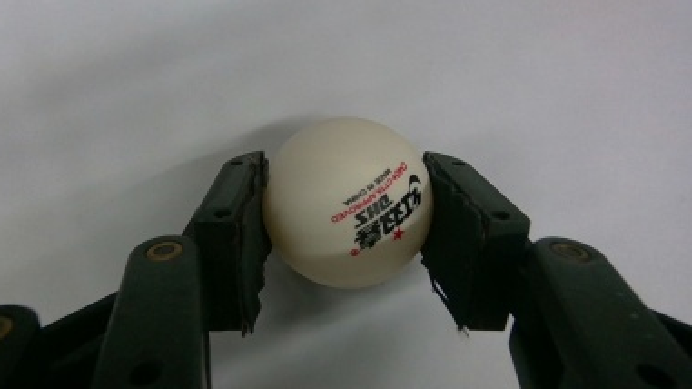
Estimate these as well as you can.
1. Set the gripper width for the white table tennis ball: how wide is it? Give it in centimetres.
3.2 centimeters
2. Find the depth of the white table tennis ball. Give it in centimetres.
6.8 centimeters
